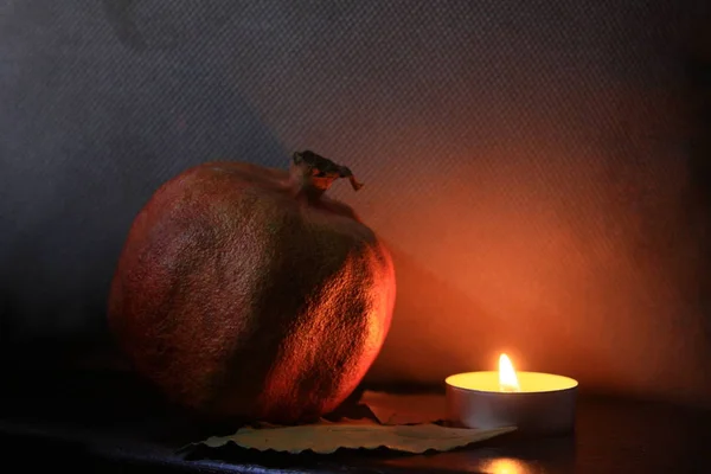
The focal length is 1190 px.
(1) how far is the pomegranate crown at (x=324, y=167) from the tea light candle at (x=512, y=399) in real life
A: 192 millimeters B: 90 millimeters C: 42 millimeters
Solution: B
(2) Give the depth of the dried leaf at (x=354, y=436) relative to the camera.
A: 605 millimeters B: 194 millimeters C: 343 millimeters
Solution: C
(3) Tell me the distance between the camera and the spot at pixel (x=634, y=147).
A: 291 millimeters B: 411 millimeters
Solution: B
(4) Work out how far the pomegranate at (x=252, y=290) is from the camera's viewpoint.
A: 717 millimeters B: 346 millimeters C: 1488 millimeters
Solution: B
(5) distance camera the pomegranate crown at (x=324, y=167)
A: 220 millimeters B: 133 millimeters C: 364 millimeters
Solution: C
